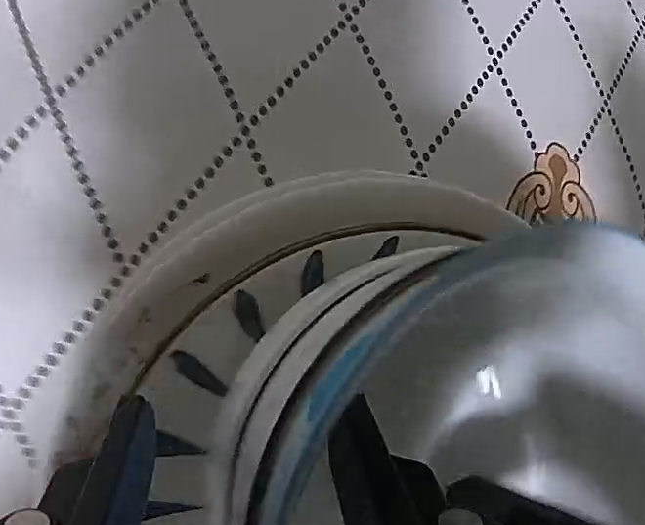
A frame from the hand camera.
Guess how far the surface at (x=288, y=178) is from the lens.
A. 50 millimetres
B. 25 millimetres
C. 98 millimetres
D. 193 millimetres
D
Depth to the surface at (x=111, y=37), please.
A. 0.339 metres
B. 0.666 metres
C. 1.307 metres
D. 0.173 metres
D
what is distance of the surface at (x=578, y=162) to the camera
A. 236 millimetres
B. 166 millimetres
A
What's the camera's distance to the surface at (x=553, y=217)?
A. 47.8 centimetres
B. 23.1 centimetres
B
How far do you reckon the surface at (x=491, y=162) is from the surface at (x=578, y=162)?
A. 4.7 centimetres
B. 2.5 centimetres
A
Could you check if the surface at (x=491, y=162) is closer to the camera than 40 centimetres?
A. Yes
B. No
A
